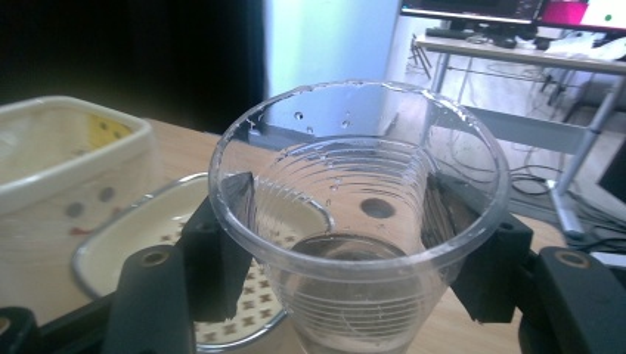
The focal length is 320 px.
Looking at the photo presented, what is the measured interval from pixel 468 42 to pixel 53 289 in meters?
1.643

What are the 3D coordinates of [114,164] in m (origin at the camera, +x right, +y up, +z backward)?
(-0.170, 0.011, -0.274)

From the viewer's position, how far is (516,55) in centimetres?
129.5

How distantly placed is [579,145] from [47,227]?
216.7cm

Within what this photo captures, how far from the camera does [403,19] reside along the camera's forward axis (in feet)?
5.576

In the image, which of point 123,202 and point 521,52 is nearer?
point 123,202

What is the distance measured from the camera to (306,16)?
1.732 meters

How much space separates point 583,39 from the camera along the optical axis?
138.3 cm

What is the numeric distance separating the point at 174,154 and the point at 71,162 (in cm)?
33.1

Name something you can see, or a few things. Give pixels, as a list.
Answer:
- cup (359, 221)

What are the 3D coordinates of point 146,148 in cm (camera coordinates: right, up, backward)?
(-15.6, 2.8, -30.3)

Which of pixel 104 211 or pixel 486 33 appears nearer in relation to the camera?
pixel 104 211

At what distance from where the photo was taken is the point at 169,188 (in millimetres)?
256

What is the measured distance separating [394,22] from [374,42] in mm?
134

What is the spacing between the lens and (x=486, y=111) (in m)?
1.757

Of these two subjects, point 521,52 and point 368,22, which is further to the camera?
point 368,22

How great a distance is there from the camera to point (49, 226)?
0.799 feet

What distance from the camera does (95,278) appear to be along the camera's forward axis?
183mm
